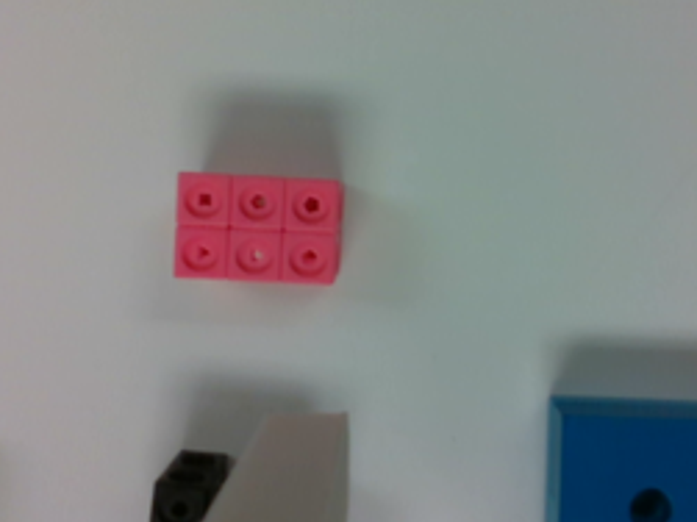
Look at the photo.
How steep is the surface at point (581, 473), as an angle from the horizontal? 3 deg
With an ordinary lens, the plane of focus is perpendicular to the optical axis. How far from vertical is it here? 85 deg
